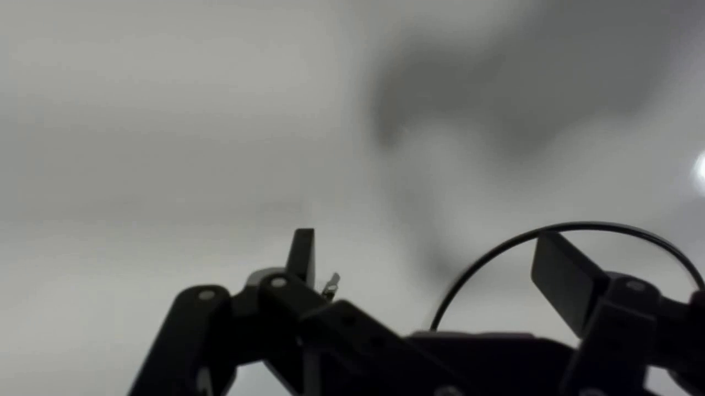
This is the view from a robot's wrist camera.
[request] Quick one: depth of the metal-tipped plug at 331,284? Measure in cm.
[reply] 25.2 cm
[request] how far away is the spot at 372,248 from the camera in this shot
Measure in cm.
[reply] 25.2 cm
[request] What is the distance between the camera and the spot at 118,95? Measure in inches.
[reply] 9.4 in
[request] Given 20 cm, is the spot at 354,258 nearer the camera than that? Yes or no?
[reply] no
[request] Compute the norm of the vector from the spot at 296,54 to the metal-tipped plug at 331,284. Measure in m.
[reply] 0.141 m
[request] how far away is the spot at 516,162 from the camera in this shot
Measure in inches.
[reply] 9.8 in
